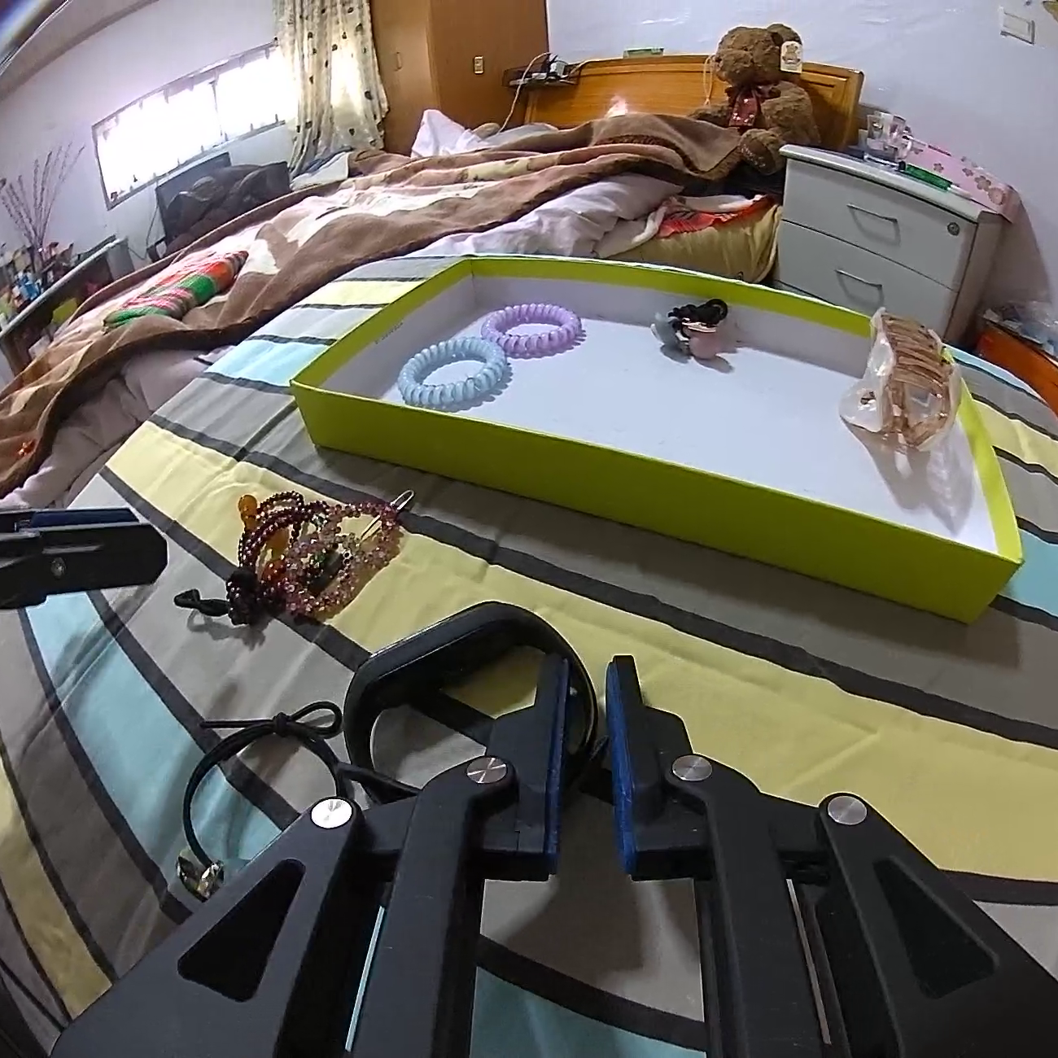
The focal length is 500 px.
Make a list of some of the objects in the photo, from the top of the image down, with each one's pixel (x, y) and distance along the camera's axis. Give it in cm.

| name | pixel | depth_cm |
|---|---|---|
| gray drawer cabinet | [855, 233] | 68.7 |
| purple spiral hair tie | [569, 328] | 23.7 |
| blue spiral hair tie | [494, 370] | 21.2 |
| green shallow box | [750, 453] | 18.4 |
| beaded bracelet | [294, 557] | 15.2 |
| black fitness band | [469, 641] | 12.5 |
| black cord bracelet | [285, 723] | 11.7 |

